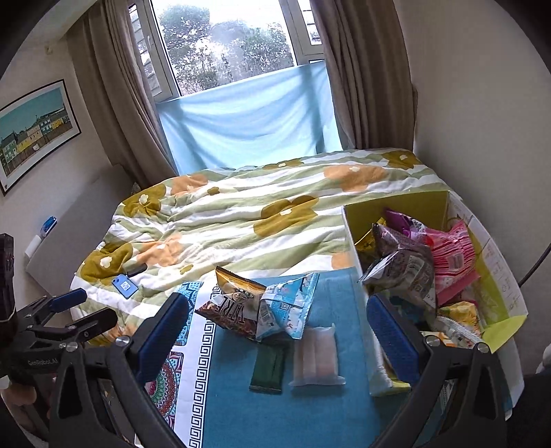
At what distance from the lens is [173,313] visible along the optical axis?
0.307 ft

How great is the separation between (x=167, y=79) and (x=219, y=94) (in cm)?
41.5

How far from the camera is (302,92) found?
43.97 inches

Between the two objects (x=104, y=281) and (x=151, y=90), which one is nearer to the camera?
(x=104, y=281)

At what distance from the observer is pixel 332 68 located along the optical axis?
856 mm

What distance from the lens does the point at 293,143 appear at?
4.402 feet

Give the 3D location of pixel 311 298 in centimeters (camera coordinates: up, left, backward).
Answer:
(-9.2, -5.1, -29.8)

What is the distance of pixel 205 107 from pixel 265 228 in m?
1.000

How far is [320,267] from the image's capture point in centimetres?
59.3

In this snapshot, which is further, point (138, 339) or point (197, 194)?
point (197, 194)

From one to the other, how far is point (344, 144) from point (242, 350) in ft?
4.384

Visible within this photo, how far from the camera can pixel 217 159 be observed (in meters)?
1.413

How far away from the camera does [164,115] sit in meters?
1.156

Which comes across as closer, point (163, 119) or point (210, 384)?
point (210, 384)

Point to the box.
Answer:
[496, 261]

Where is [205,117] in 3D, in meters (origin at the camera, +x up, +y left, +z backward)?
(0.798, 0.480, -1.208)

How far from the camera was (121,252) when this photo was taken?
0.797 m

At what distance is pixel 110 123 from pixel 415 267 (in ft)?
5.505

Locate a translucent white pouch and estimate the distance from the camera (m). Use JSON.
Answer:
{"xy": [316, 354], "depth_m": 0.264}
